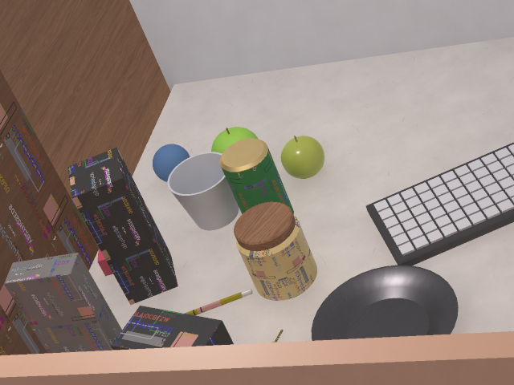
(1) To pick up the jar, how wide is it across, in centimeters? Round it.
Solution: Approximately 8 centimeters
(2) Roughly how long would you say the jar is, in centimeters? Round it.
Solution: Approximately 12 centimeters
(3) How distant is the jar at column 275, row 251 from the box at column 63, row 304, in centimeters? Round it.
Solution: Approximately 26 centimeters
